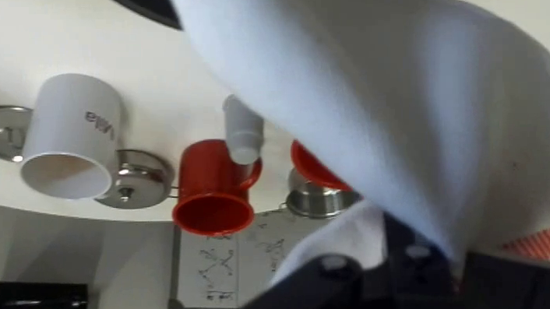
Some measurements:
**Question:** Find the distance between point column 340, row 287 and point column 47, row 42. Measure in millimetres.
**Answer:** Approx. 504 mm.

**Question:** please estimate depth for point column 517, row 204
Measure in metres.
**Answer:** Approx. 0.148 m.

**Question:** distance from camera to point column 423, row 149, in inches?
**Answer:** Approx. 5.6 in.

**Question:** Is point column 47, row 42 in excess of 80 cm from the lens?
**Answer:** No.

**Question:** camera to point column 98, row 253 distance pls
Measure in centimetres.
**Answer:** Approx. 157.8 cm.

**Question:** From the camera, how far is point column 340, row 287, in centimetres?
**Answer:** Approx. 11.3 cm.

